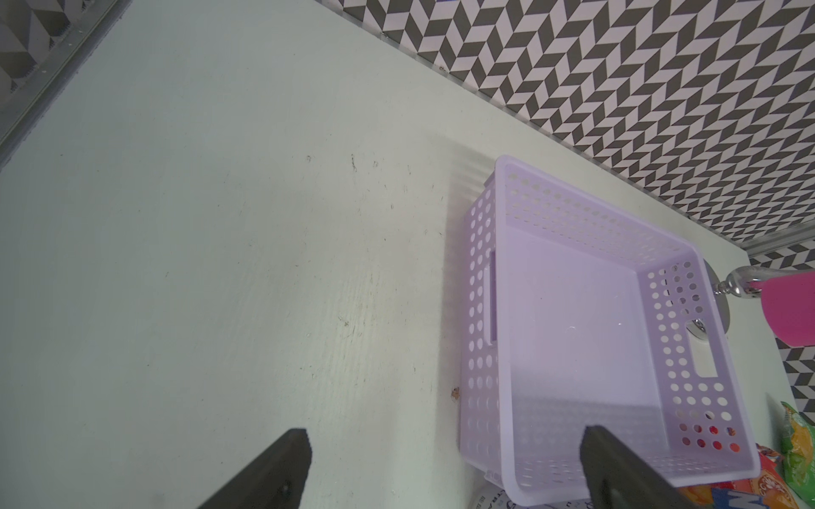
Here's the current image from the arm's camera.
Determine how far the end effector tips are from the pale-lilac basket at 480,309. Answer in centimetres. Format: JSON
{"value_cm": 16.5}
